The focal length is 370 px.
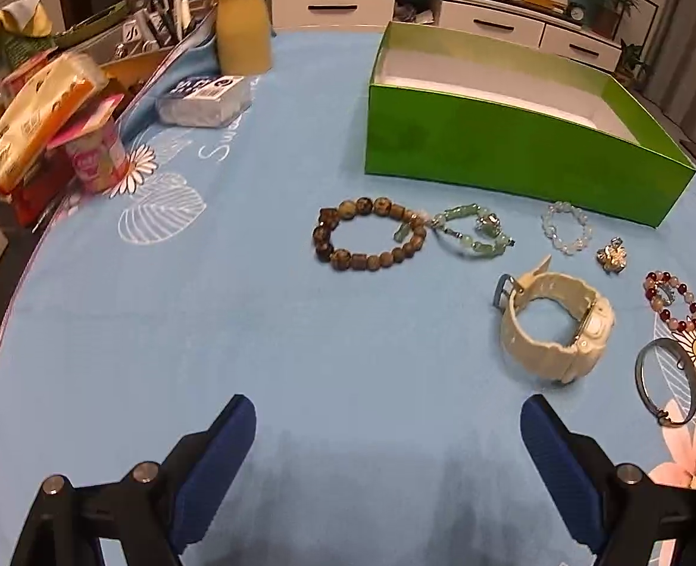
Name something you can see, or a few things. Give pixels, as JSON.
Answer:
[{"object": "brown bead bracelet", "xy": [369, 242]}]

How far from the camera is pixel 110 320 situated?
0.187m

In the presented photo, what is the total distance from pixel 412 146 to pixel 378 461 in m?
0.197

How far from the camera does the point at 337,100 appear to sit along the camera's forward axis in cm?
34.0

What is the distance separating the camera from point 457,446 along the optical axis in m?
0.150

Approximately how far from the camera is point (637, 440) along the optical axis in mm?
141

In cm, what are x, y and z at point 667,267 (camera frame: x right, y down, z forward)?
(26.3, -1.6, 21.8)

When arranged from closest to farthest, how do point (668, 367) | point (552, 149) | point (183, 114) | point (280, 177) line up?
1. point (668, 367)
2. point (552, 149)
3. point (280, 177)
4. point (183, 114)

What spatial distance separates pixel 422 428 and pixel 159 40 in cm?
47.7

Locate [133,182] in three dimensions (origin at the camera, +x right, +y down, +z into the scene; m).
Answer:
(-0.183, -0.085, 0.262)

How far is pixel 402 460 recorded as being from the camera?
14.7 centimetres

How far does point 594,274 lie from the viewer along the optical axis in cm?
21.1

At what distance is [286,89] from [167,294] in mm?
272

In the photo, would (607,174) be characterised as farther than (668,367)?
Yes

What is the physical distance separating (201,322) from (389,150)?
0.166 meters

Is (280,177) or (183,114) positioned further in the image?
(183,114)

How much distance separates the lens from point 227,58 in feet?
1.213

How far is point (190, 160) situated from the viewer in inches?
10.96
